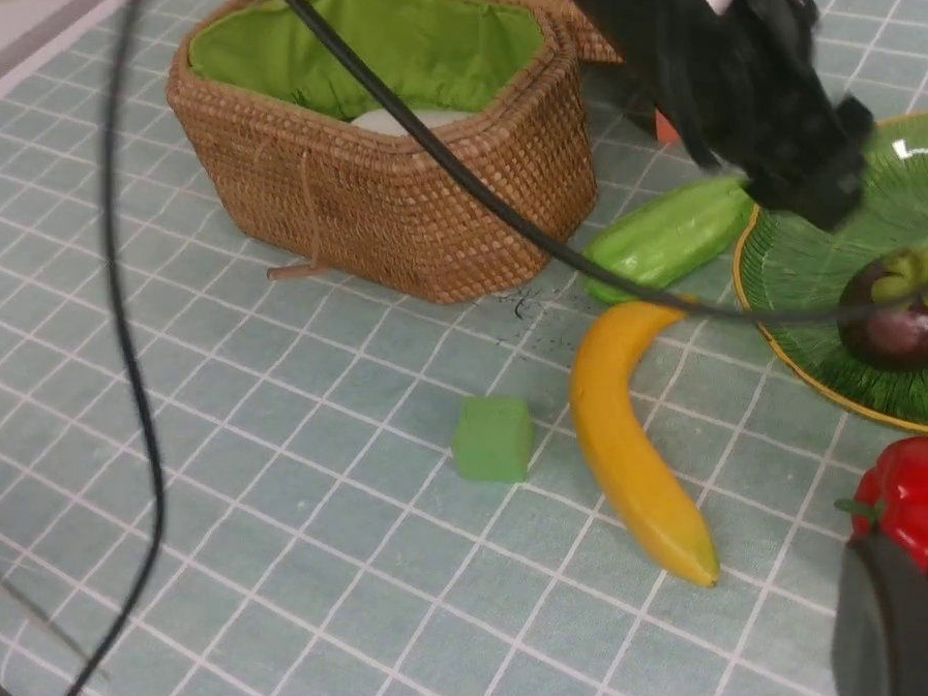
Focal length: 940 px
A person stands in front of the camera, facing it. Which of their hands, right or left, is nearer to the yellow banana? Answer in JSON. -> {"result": "left"}
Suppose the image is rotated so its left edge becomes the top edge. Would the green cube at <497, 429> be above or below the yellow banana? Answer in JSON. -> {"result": "above"}
